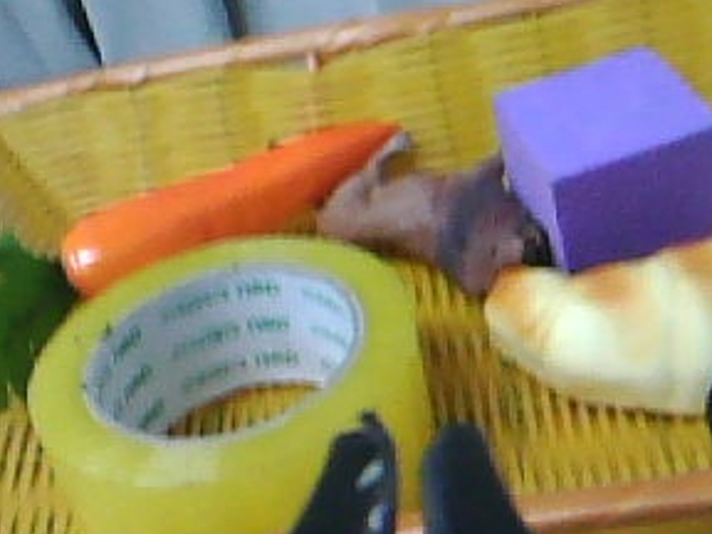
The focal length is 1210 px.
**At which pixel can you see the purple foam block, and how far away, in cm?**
<606, 156>, 37.2 centimetres

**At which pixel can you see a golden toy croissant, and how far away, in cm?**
<668, 320>, 33.5 centimetres

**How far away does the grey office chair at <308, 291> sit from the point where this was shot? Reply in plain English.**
There isn't a grey office chair in this view.

